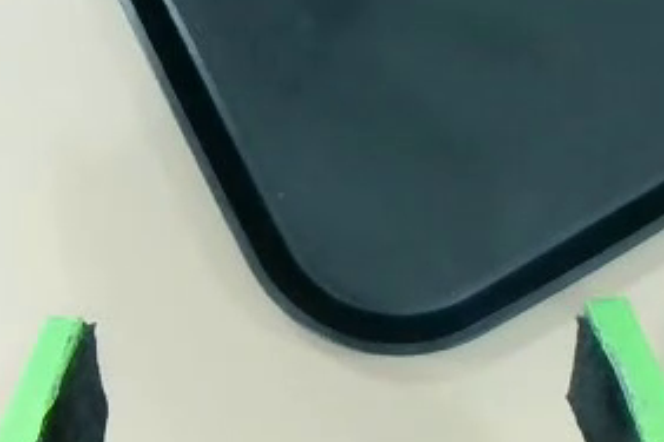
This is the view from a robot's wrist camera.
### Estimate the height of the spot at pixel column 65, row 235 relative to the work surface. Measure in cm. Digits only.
0.0

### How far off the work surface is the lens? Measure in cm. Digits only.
30.7

